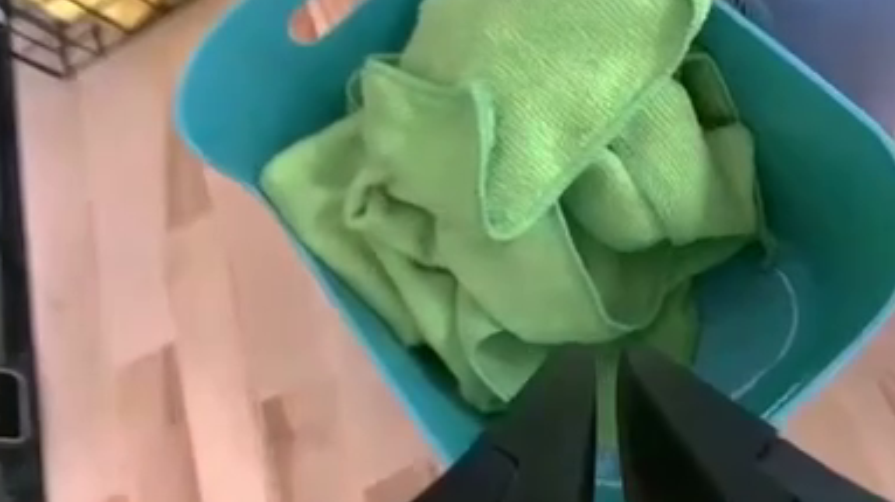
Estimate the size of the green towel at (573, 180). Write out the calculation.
Real size ≈ 16.3 cm
Endpoints: (415, 31), (690, 290)
Size in the image = sqrt((690 - 415)^2 + (290 - 31)^2) = 378 px
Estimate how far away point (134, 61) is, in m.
0.515
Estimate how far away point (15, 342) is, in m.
0.458
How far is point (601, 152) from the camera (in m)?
0.272
